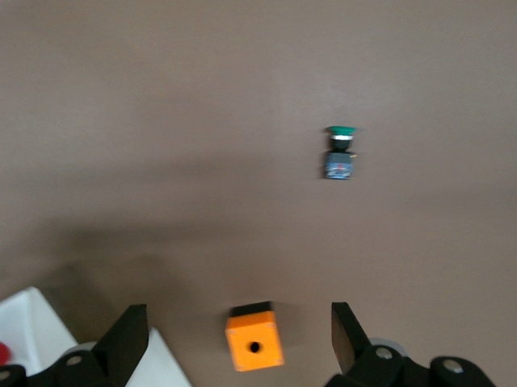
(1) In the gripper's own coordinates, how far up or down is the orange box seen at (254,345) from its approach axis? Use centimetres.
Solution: Go 21.8 centimetres down.
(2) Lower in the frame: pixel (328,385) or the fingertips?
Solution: In the frame, pixel (328,385) appears lower than the fingertips.
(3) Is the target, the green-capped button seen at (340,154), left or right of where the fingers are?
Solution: Hmm, right.
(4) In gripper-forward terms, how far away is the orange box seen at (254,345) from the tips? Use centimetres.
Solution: 30.9 centimetres forward.
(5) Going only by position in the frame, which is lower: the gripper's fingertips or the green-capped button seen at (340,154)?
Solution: The gripper's fingertips are lower in the frame.
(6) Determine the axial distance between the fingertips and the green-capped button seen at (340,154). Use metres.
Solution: About 0.310 metres.
